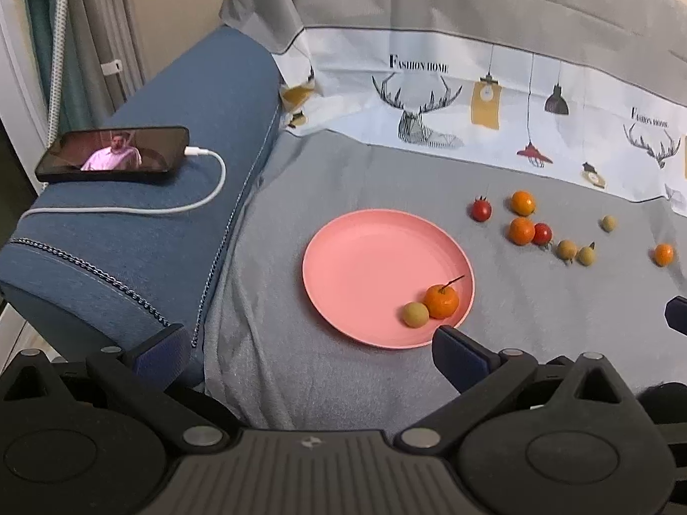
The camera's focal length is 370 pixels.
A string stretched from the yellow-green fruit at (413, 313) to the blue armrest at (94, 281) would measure 307 millimeters.
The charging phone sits 322 millimeters from the camera.
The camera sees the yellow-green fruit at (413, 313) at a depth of 379 millimeters.
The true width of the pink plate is 199 millimeters.
